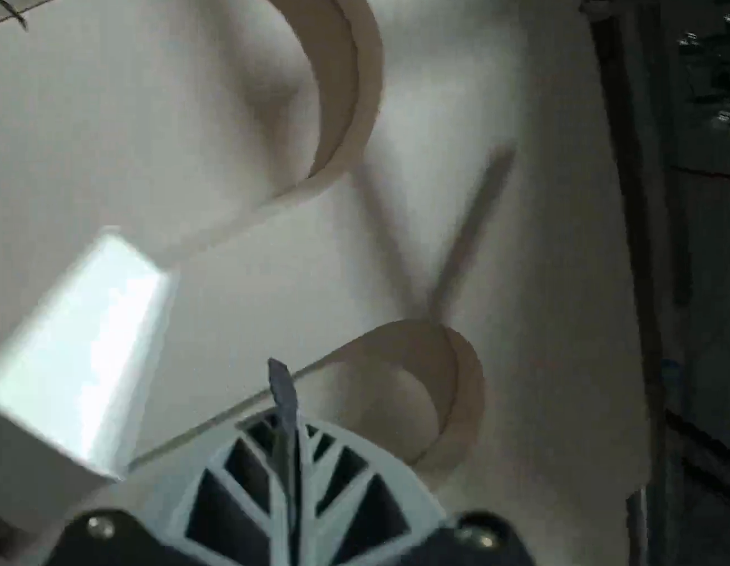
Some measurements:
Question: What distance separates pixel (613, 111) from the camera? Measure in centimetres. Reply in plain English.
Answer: 205cm or so.

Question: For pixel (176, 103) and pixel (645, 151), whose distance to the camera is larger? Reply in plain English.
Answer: Looks like pixel (645, 151).

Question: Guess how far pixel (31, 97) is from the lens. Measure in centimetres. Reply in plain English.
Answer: Roughly 135cm.

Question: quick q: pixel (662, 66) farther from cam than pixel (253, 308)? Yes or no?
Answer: Yes

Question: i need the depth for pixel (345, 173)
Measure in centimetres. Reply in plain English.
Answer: Looks like 161cm.

